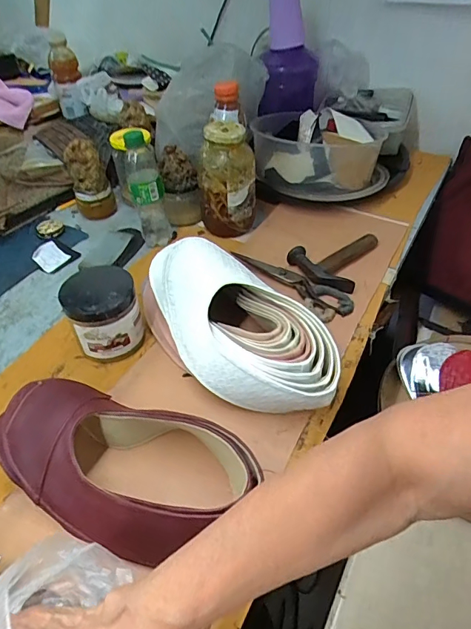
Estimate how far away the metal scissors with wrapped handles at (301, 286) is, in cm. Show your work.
Edge pixels: (231, 254), (354, 306)
Actual size ≈ 20.3 cm
Apparent size = √((354 - 231)² + (306 - 254)²) = 134 px
Focal length ≈ 440 px
Distance from the camera = focal length · actual size / apparent size = 440 · 20.3 / 134 = 66.7 cm
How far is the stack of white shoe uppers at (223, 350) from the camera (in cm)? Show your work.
Edge pixels: (148, 272), (332, 401)
Actual size ≈ 27.8 cm
Apparent size = √((332 - 148)² + (401 - 272)²) = 225 px
Distance from the camera = focal length · actual size / apparent size = 440 · 27.8 / 225 = 54.4 cm
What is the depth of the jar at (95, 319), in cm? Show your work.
Edge pixels: (90, 267), (114, 360)
Actual size ≈ 12.6 cm
Apparent size = √((114 - 90)² + (360 - 267)²) = 96 px
Distance from the camera = focal length · actual size / apparent size = 440 · 12.6 / 96 = 57.8 cm
